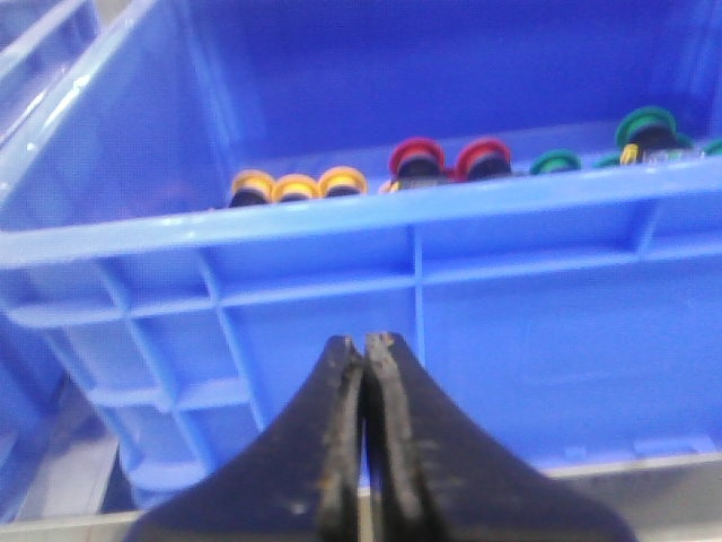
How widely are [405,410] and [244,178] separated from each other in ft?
1.15

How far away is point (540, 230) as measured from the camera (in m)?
0.17

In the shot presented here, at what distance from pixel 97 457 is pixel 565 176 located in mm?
256

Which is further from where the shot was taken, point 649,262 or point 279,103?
point 279,103

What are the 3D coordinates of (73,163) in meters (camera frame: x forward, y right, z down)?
(0.233, -0.120, -0.034)

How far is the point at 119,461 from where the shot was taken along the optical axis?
0.896ft

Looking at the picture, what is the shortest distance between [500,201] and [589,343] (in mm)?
82

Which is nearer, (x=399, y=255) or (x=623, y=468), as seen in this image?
(x=399, y=255)

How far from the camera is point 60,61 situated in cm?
33.5

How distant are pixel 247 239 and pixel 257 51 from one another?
0.31m

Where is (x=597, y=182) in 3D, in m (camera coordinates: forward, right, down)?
(0.157, 0.066, -0.018)

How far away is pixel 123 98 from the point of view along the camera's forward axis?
0.946 feet

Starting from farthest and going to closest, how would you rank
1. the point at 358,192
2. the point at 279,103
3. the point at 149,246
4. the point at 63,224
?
the point at 279,103, the point at 358,192, the point at 63,224, the point at 149,246

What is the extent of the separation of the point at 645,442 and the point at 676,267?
0.367 ft

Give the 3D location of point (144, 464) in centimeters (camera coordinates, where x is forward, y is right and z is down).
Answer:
(24.6, -9.6, 9.7)

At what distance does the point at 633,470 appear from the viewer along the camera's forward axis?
0.772 feet

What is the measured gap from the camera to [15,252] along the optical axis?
0.521 feet

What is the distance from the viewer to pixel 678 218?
165mm

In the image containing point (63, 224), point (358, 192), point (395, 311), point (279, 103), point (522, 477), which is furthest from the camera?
point (279, 103)

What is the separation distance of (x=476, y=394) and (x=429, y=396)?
0.465 feet

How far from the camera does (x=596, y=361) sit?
0.21m

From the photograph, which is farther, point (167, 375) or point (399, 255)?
point (167, 375)

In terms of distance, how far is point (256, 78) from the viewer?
0.44 meters
